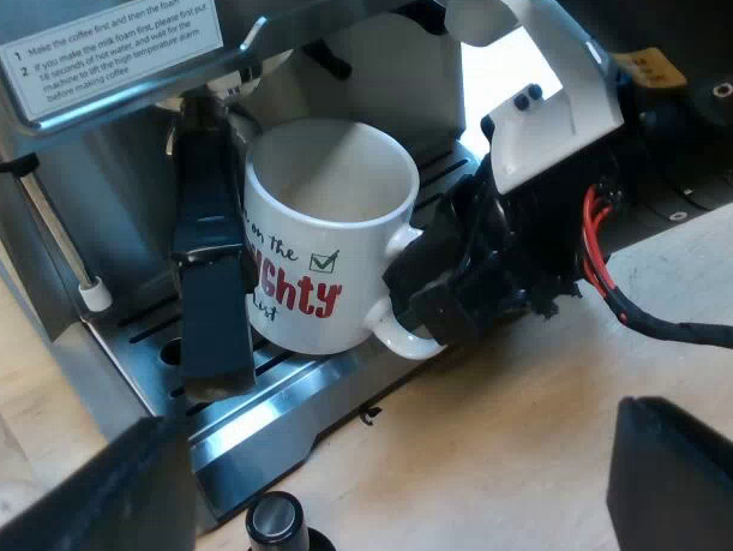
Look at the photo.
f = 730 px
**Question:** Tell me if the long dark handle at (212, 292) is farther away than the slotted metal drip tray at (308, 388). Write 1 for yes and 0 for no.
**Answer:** 0

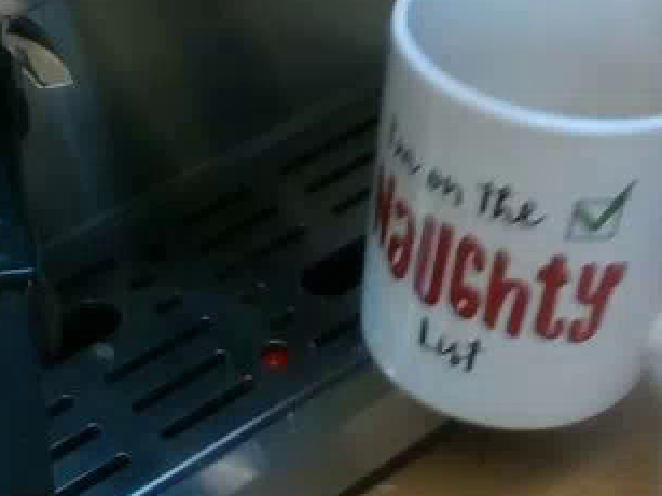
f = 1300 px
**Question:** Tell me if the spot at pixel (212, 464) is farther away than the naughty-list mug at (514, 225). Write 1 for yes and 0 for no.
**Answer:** 1

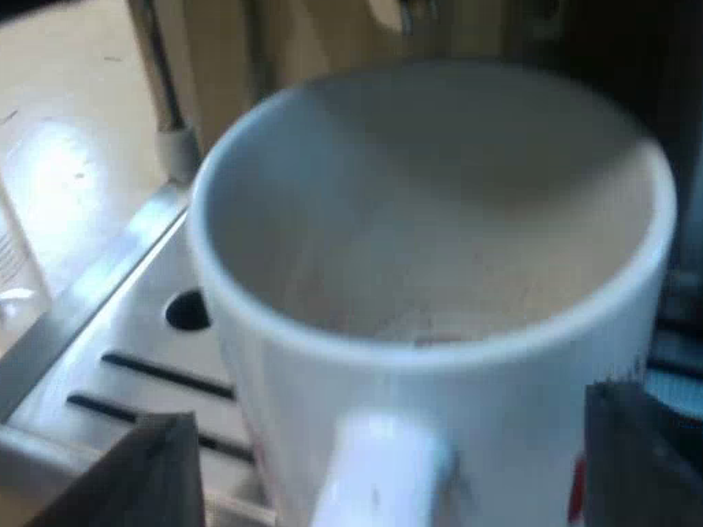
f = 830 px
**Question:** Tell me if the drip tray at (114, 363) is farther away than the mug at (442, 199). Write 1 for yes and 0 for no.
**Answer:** 1

